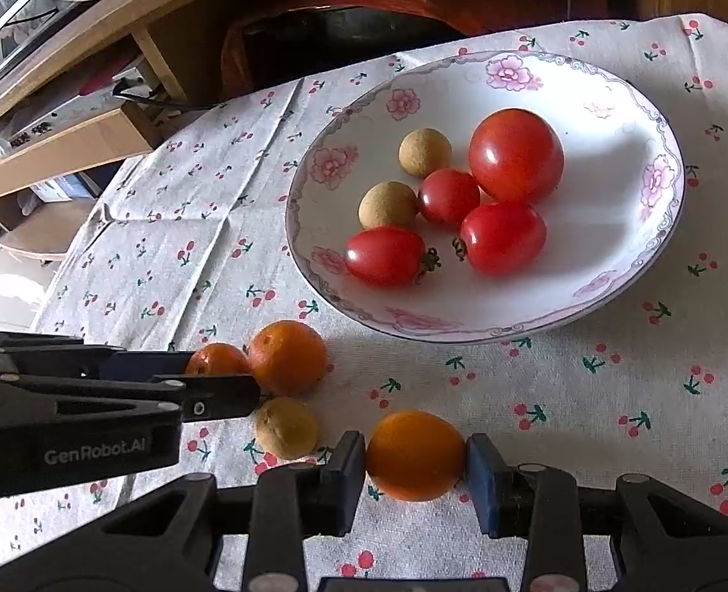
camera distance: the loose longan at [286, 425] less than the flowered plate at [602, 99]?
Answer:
Yes.
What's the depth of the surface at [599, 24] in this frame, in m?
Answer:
Approx. 0.240m.
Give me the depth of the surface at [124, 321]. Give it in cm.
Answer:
Approx. 27.7cm.
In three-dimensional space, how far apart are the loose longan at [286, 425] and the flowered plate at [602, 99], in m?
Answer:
Approx. 0.212m.
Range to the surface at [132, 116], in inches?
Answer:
Approx. 14.3in.
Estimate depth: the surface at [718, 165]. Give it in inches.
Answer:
Approx. 7.4in.
